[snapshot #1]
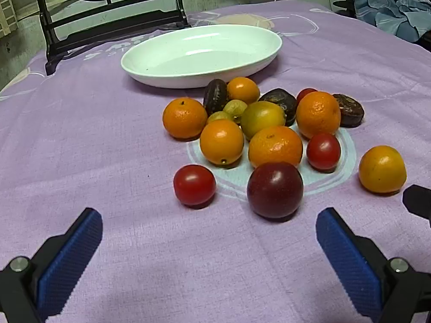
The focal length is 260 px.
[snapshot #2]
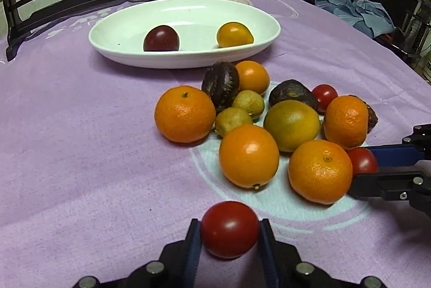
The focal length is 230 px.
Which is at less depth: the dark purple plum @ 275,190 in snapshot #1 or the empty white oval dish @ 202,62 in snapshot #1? The dark purple plum
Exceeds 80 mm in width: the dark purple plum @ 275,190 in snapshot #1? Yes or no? No
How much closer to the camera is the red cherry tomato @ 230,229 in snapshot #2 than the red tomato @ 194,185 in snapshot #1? 75 mm
